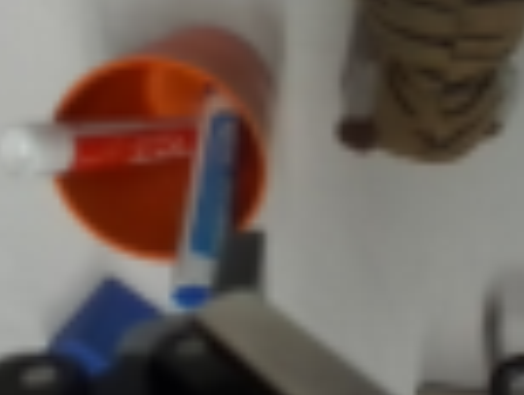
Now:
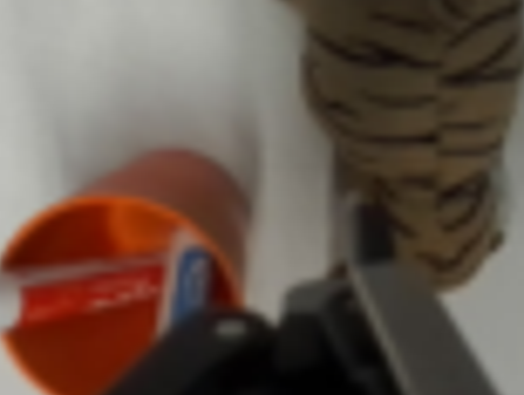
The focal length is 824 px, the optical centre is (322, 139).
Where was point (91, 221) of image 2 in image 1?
[135, 82]
